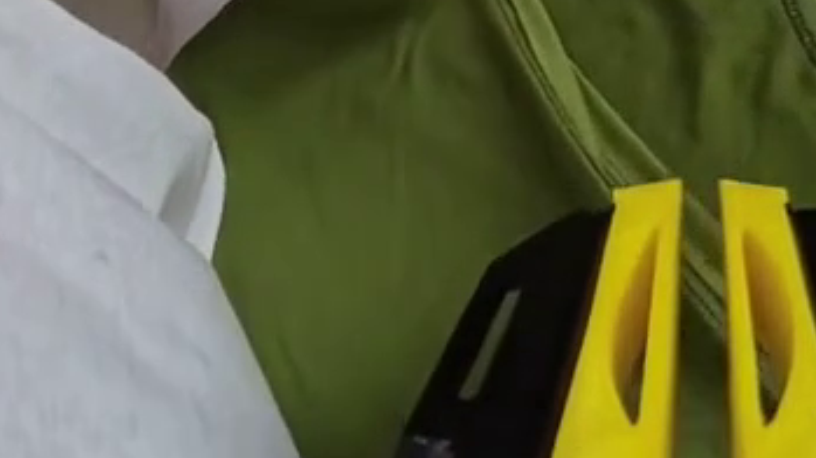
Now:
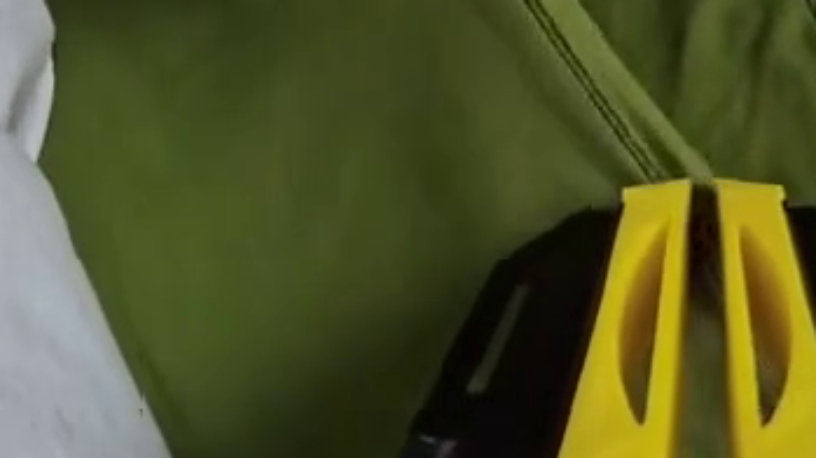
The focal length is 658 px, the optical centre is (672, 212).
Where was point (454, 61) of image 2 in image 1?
[519, 136]
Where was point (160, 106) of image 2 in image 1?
[306, 190]
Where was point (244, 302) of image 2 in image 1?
[370, 336]
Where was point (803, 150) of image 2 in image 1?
[802, 176]
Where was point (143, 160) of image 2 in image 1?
[295, 232]
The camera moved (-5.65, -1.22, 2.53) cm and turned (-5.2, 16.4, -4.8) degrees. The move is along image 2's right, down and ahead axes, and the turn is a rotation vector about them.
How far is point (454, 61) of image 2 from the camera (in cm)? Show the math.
Match in image 1: (519, 136)
Lens distortion: too large to triangulate
Depth by eye ≈ 19.7 cm
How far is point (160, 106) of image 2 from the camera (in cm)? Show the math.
Match in image 1: (306, 190)
Lens distortion: too large to triangulate
Depth by eye ≈ 19.5 cm
